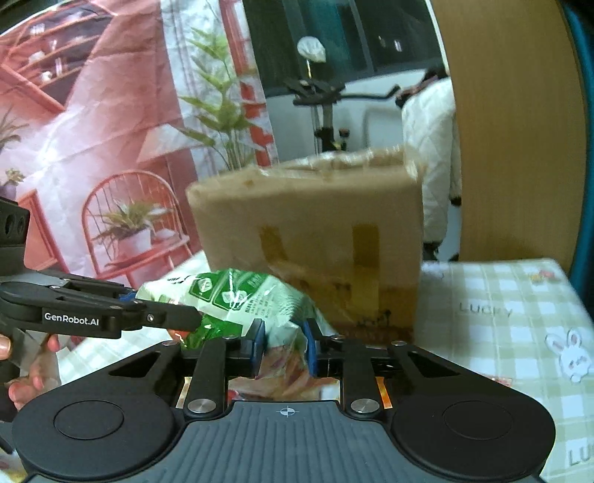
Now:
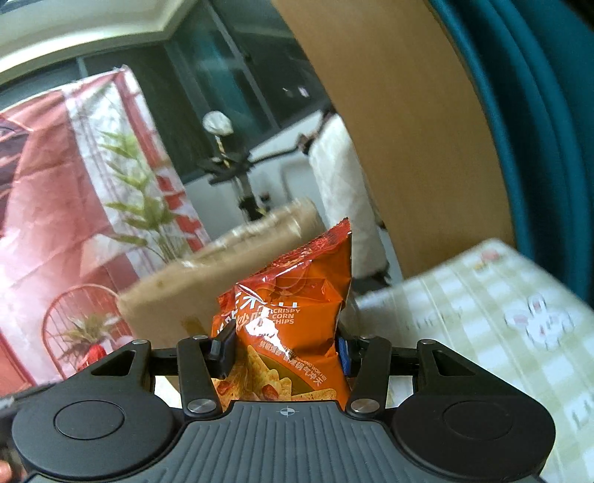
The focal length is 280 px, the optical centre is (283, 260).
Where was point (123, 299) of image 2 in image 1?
[197, 190]
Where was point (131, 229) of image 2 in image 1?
[202, 127]
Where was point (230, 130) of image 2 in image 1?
[323, 59]
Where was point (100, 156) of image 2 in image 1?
[186, 51]
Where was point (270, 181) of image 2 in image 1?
[350, 119]
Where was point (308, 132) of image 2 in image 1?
[405, 86]
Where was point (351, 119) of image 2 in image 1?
[462, 90]
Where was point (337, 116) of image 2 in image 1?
[442, 82]
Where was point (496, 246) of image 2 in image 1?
[554, 268]
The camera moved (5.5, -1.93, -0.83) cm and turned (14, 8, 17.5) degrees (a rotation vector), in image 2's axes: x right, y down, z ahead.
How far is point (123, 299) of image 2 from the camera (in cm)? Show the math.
In image 1: (197, 190)
Lens distortion: too large to triangulate
Depth by eye ≈ 34.1 cm
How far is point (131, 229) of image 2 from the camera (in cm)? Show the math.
In image 1: (202, 127)
Lens distortion: too large to triangulate
Depth by eye ≈ 105.5 cm
